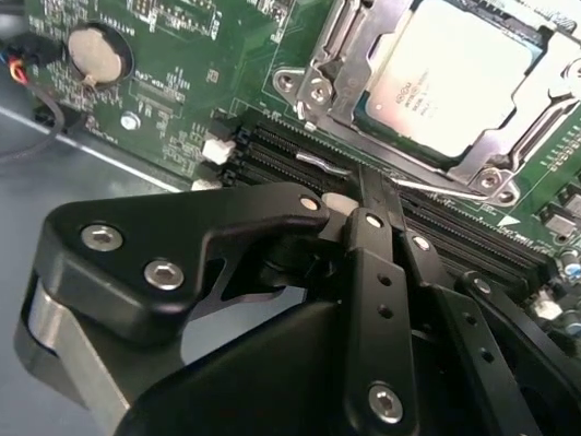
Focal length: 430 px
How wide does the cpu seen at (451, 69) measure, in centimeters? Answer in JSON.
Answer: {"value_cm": 4}
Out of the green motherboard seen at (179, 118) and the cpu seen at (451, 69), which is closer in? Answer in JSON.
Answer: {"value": "cpu"}
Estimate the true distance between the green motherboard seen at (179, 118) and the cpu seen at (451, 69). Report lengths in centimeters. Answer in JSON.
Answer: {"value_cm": 11}
